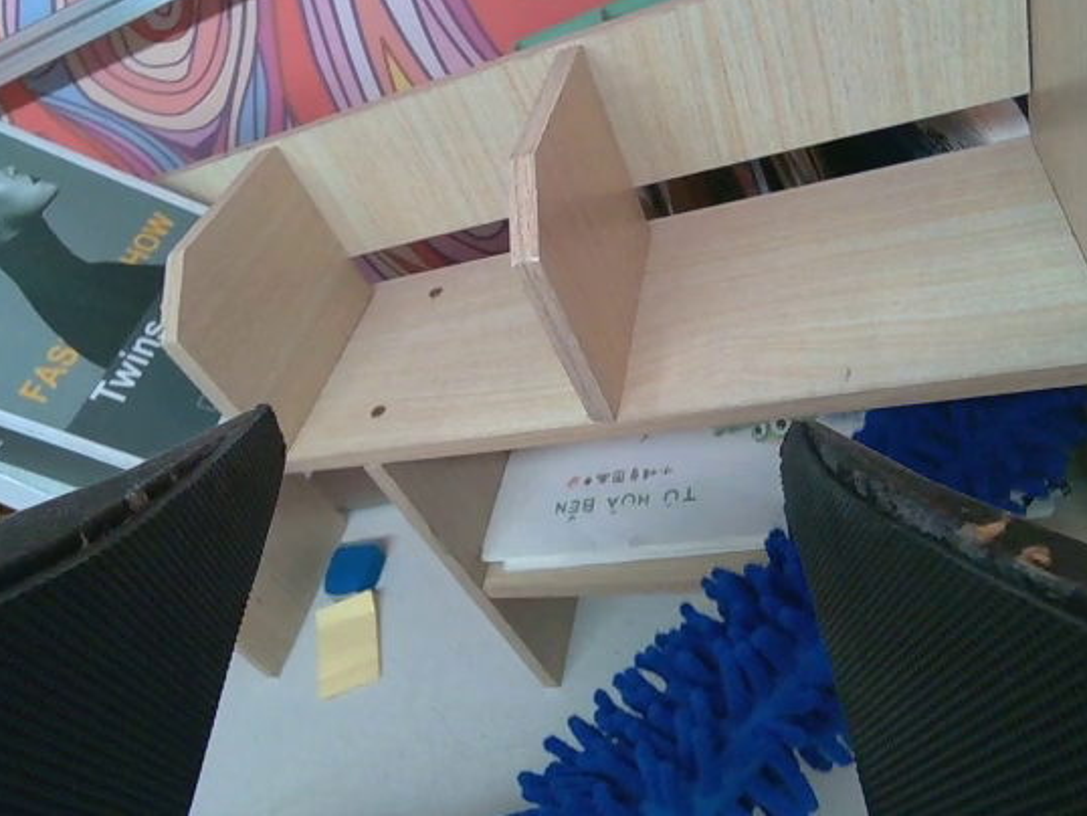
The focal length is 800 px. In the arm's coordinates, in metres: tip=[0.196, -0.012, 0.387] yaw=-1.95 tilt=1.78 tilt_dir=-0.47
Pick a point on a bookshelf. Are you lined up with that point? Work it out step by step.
Bookshelf: at (1007, 265)
Where the gripper would land, going straight down: (721, 753)
Gap right in the picture ≈ 0.146 m
Gap up in the picture ≈ 0.158 m
Picture right, in the arm's axes = (cos(yaw), sin(yaw)) = (cos(-1.95), sin(-1.95)) = (-0.370, -0.929)
Picture up, in the arm's axes = (-sin(yaw), cos(yaw)) = (0.929, -0.370)
Move = gap right × picture right + gap up × picture up = 0.146 × (-0.370, -0.929) + 0.158 × (0.929, -0.370) = (0.093, -0.194) m
New position = tip + move = (0.196, -0.012) + (0.093, -0.194) = (0.289, -0.206) m
Length of the move = √(0.093² + (-0.194)²) = 0.215 m
Lined up (within 0.02 m)? 0.215 ≥ 0.02, so no
